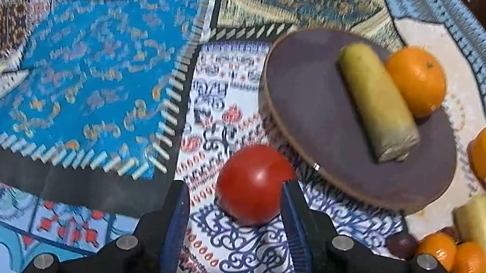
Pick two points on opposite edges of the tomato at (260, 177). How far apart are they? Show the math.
Real span ≈ 4.7 cm
Edge pixels: (229, 216), (280, 153)
Span in pixels = sqrt((280 - 229)^2 + (216 - 153)^2) = 81 px
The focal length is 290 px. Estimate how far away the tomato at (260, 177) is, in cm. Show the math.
Depth = focal length * real span / span in pixels = 290 * 4.7 / 81 = 16.8 cm
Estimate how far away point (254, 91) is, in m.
0.237
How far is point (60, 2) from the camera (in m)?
0.334
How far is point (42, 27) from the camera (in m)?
0.321
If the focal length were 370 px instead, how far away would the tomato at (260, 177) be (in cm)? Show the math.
Depth = focal length * real span / span in pixels = 370 * 4.7 / 81 = 21.5 cm
